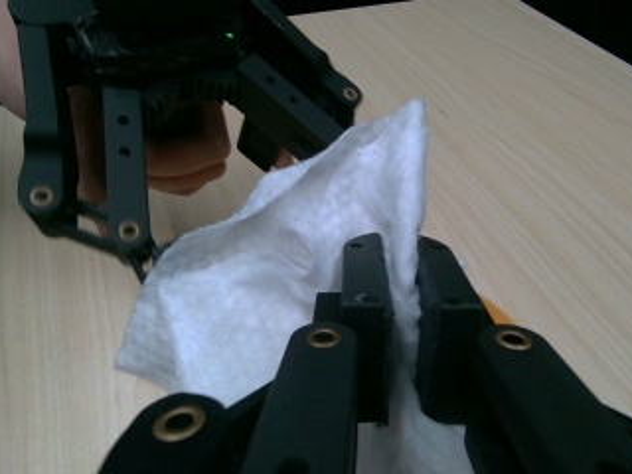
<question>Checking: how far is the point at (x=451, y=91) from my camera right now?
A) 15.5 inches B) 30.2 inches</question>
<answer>A</answer>
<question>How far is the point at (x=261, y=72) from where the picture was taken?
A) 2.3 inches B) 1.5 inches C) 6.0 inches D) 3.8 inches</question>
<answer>C</answer>
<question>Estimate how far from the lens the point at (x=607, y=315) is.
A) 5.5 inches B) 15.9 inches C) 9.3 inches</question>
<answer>C</answer>
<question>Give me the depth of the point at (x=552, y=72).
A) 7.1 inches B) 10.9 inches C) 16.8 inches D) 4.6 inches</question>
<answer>C</answer>
